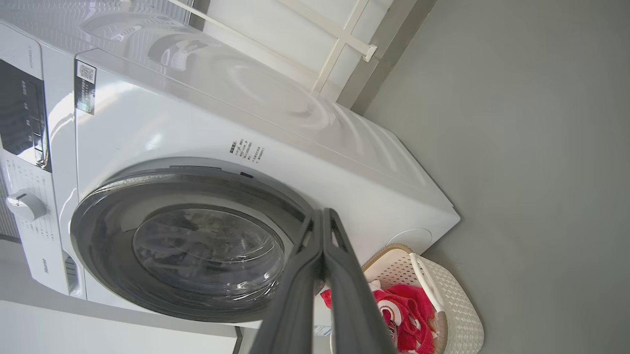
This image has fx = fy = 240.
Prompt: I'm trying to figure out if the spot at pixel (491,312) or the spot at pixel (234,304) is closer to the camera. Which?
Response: spot at pixel (491,312)

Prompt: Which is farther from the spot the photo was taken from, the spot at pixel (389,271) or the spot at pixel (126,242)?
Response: spot at pixel (389,271)

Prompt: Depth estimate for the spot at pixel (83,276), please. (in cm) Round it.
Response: 55

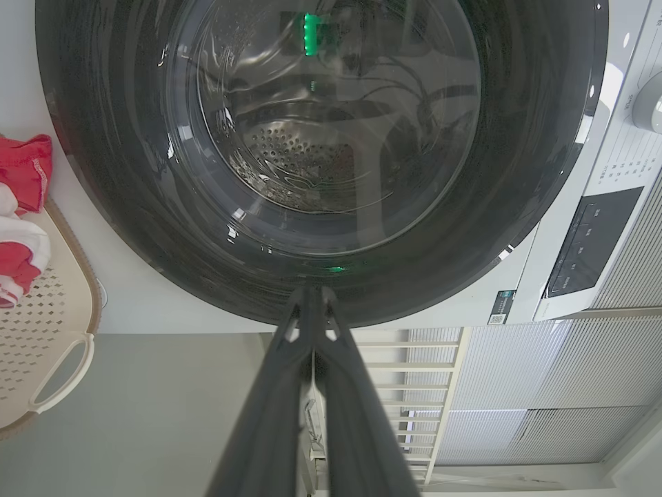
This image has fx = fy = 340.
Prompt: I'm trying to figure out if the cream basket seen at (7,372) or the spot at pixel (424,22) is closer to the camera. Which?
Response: spot at pixel (424,22)

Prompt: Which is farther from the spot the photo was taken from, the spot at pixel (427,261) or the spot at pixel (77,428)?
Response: spot at pixel (77,428)

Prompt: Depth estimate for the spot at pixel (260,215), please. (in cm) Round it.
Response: 43

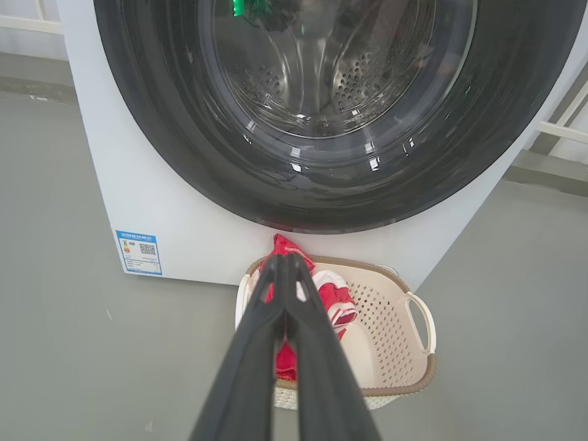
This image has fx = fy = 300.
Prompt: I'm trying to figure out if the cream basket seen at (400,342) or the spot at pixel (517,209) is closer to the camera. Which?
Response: cream basket seen at (400,342)

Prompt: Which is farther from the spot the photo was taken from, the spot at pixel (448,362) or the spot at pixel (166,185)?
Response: spot at pixel (448,362)

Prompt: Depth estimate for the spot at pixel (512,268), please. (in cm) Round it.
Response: 92

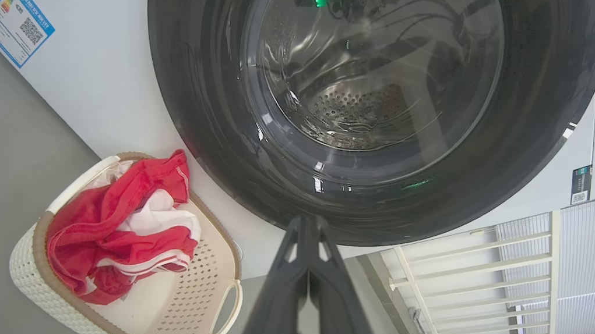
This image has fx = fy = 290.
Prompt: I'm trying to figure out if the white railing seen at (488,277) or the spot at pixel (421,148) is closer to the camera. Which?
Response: spot at pixel (421,148)

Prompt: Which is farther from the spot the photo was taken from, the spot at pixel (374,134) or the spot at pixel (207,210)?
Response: spot at pixel (207,210)

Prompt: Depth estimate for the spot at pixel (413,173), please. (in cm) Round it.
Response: 41

